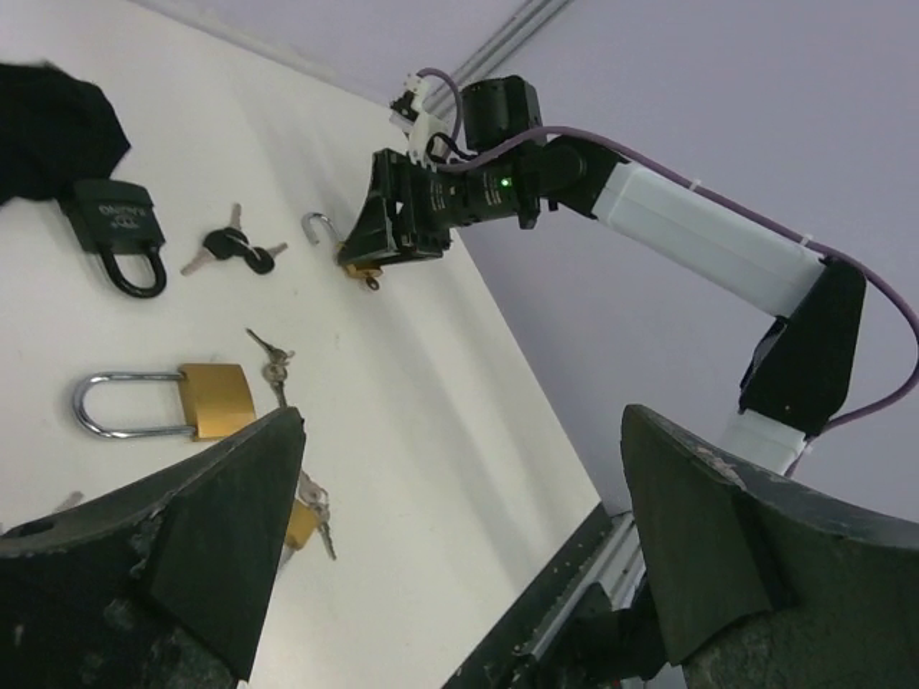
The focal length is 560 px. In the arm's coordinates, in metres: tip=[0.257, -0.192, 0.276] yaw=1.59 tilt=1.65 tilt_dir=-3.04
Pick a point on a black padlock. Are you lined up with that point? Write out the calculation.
Black padlock: at (109, 214)
Going straight down, the gripper lands at: (62, 651)
Offset right in the image: about -0.103 m (measured in the arm's xy plane; from this camera angle, the point appears right of the landing spot)
Offset up in the image: about 0.247 m
Image right, in the arm's axes = (cos(yaw), sin(yaw)) = (cos(1.59), sin(1.59)) = (-0.019, 1.000)
Image up, in the arm's axes = (-sin(yaw), cos(yaw)) = (-1.000, -0.019)
Move = offset right * image right + offset up * image up = -0.103 * (-0.019, 1.000) + 0.247 * (-1.000, -0.019) = (-0.245, -0.108) m
New position = tip + move = (0.257, -0.192) + (-0.245, -0.108) = (0.012, -0.300) m
Length of the move = sqrt((-0.245)^2 + (-0.108)^2) = 0.268 m
Lined up (within 0.02 m)? 0.268 >= 0.02, so no
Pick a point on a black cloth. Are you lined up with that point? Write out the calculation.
Black cloth: at (62, 137)
Going straight down, the gripper lands at: (62, 651)
Offset right in the image: about -0.152 m
Offset up in the image: about 0.271 m
Image right, in the arm's axes = (cos(yaw), sin(yaw)) = (cos(1.59), sin(1.59)) = (-0.019, 1.000)
Image up, in the arm's axes = (-sin(yaw), cos(yaw)) = (-1.000, -0.019)
Move = offset right * image right + offset up * image up = -0.152 * (-0.019, 1.000) + 0.271 * (-1.000, -0.019) = (-0.268, -0.157) m
New position = tip + move = (0.257, -0.192) + (-0.268, -0.157) = (-0.011, -0.349) m
Length of the move = sqrt((-0.268)^2 + (-0.157)^2) = 0.311 m
Lined up (within 0.02 m)? 0.311 >= 0.02, so no
